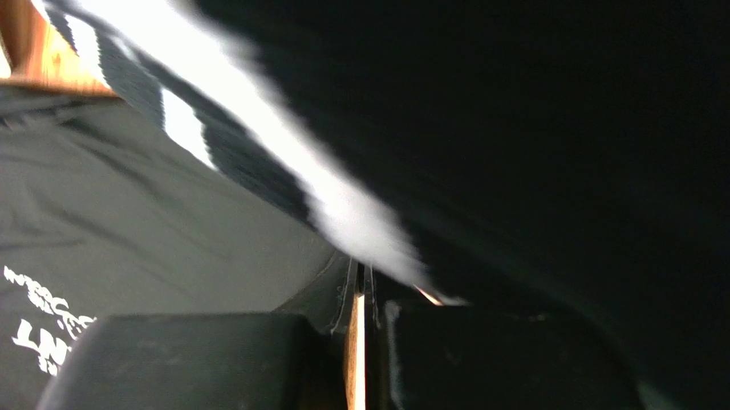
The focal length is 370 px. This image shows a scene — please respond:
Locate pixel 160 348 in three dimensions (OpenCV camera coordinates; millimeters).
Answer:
(-18, 13, 32)

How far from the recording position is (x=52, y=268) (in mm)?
357

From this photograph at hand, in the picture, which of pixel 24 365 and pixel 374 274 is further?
pixel 24 365

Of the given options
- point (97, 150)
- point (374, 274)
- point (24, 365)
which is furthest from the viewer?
point (24, 365)

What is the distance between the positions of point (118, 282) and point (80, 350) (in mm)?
362

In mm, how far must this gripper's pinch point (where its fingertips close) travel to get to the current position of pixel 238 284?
171

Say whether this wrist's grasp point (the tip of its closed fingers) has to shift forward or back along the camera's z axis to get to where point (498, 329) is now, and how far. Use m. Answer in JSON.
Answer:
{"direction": "back", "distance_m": 0.117}

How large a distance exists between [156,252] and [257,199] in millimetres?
120

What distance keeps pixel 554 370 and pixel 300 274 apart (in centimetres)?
24.1

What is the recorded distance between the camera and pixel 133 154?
0.267 m

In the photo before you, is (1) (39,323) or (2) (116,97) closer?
(2) (116,97)

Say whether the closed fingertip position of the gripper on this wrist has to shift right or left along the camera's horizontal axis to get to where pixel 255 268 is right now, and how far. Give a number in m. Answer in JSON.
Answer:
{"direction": "left", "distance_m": 0.077}

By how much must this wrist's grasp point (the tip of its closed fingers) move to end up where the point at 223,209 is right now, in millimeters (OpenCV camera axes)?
(-97, -13, 111)

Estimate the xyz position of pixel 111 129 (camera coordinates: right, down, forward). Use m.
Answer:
(-0.180, -0.054, 0.264)

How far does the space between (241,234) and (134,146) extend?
0.101 m

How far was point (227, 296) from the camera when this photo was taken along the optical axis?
29.3cm

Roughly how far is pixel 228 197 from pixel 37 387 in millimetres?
453

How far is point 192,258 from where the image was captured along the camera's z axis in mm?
290

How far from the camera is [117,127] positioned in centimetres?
26.1

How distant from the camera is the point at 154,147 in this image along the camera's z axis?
258 mm

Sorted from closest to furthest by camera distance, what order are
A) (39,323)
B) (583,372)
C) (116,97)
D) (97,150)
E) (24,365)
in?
(583,372), (116,97), (97,150), (39,323), (24,365)

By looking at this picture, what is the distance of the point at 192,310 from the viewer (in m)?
0.314

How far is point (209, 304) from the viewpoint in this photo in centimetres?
30.5

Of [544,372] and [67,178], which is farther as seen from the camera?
[67,178]

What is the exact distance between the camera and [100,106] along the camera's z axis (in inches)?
10.19

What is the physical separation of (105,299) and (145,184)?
0.154 metres

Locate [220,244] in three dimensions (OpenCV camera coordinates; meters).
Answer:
(-0.104, 0.030, 0.274)
